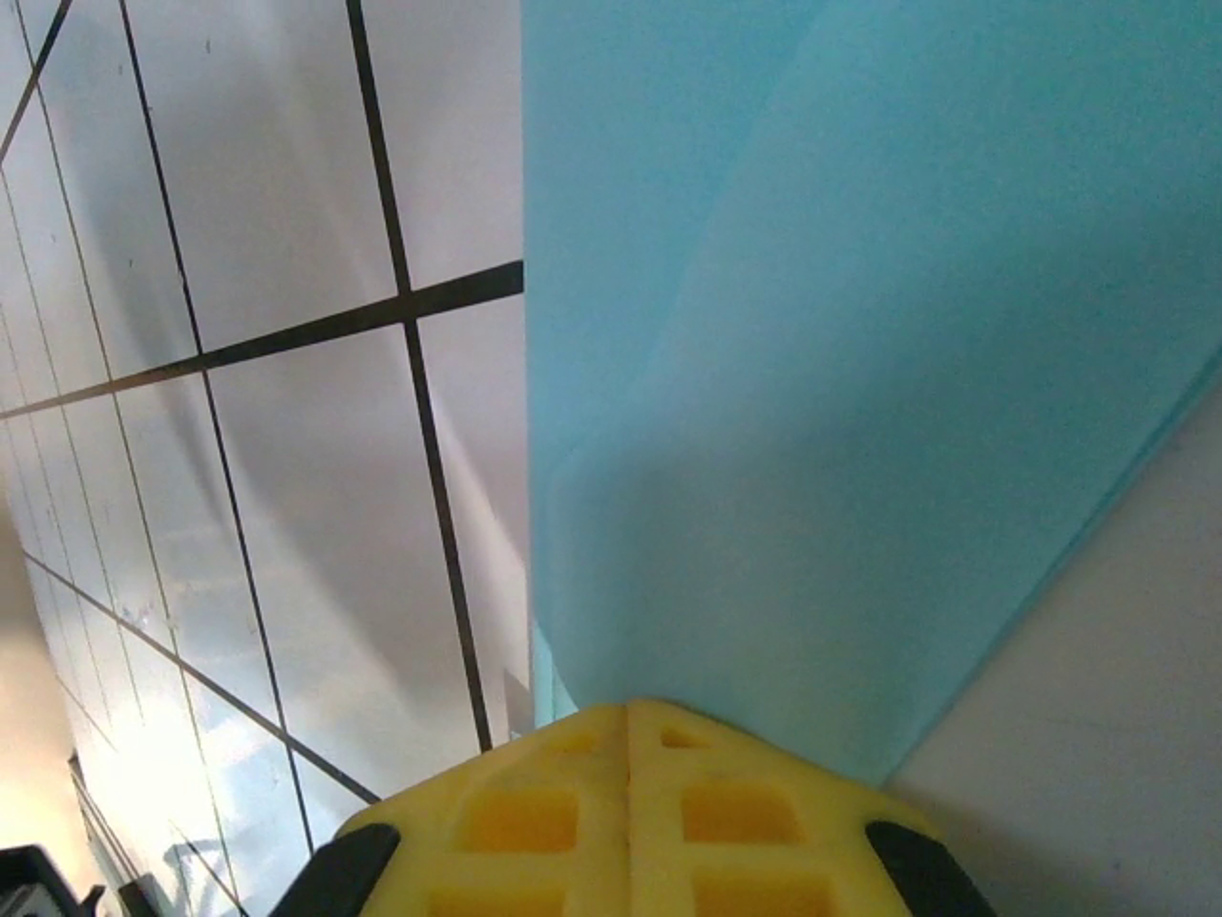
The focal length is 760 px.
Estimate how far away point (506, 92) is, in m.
0.087
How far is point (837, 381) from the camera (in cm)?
6.5
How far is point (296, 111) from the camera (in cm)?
12.4
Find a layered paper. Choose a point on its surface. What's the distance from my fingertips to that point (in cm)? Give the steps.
Where the fingertips would meet: at (627, 745), depth: about 9.3 cm
Layered paper: at (860, 383), depth: about 6.4 cm
Forward = object depth - fingertip depth = 6.4 - 9.3 = -2.9 cm
Right of the fingertips: about 1.9 cm
Down from the fingertips: about -4.1 cm
Total distance = sqrt(forward^2 + right^2 + down^2) = sqrt((-2.9)^2 + 1.9^2 + (-4.1)^2) = 5.4 cm
